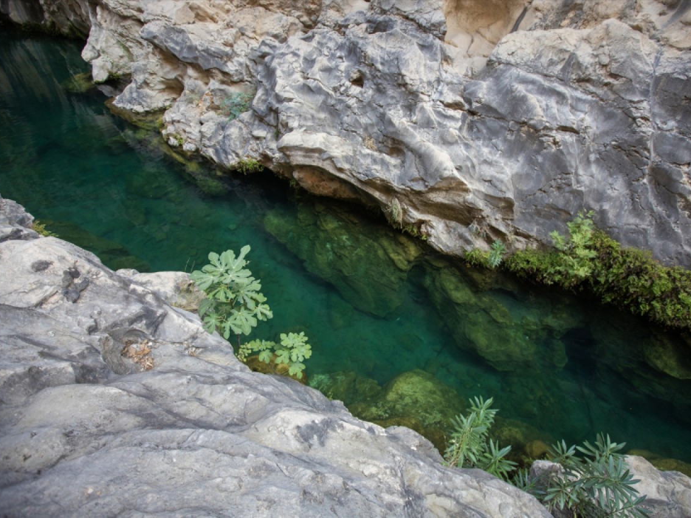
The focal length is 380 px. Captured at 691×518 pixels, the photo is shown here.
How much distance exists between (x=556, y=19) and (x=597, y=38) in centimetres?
105

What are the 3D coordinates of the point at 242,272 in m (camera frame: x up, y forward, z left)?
(-0.17, 4.68, 1.24)

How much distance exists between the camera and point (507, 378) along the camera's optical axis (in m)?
6.86

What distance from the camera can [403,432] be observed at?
4416 millimetres

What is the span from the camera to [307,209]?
1076 centimetres

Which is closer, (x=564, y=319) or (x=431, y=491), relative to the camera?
(x=431, y=491)

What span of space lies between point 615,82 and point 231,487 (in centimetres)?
936

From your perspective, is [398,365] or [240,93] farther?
[240,93]

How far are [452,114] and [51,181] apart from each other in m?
11.0

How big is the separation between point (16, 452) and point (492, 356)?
22.7ft

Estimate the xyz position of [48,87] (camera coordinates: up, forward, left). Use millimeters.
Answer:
(7820, 17838, 13473)

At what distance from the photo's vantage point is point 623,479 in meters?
3.25

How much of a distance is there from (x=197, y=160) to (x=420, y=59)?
7870 millimetres

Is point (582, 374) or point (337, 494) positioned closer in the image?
point (337, 494)

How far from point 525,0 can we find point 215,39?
383 inches

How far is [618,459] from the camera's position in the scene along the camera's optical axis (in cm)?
363

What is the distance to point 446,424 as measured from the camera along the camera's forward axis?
5763 mm

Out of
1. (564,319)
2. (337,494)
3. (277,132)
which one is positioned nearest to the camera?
(337,494)

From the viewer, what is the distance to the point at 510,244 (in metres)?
8.77

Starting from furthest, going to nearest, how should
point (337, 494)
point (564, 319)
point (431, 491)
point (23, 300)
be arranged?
point (564, 319) > point (23, 300) > point (431, 491) > point (337, 494)

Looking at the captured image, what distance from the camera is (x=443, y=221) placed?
366 inches

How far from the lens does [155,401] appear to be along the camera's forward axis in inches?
114

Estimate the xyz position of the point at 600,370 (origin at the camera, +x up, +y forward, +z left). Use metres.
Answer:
(-2.15, 7.13, -4.93)
